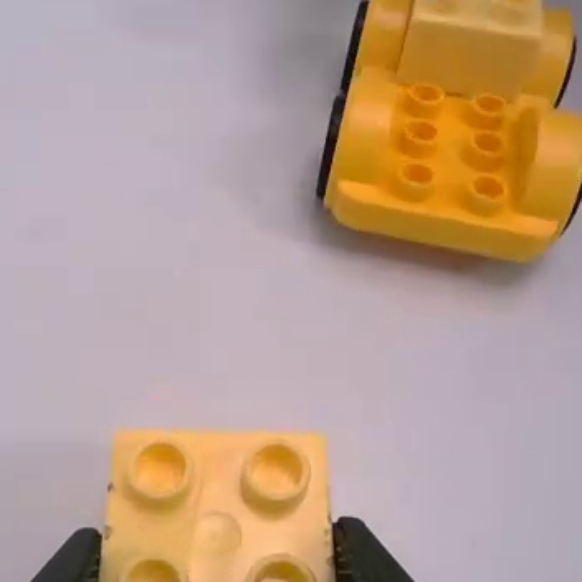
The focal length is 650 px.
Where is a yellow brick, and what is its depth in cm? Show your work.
Location: (477, 22)
Endpoints: (411, 17), (542, 32)
Apparent size = √((542 − 411)² + (32 − 17)²) = 132 px
True size ≈ 3.1 cm
Distance = focal length × true size ÷ apparent size = 650 × 3.1 ÷ 132 = 15.3 cm
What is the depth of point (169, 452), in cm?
9.2
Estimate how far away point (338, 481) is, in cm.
12.8
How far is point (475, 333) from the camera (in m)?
0.149
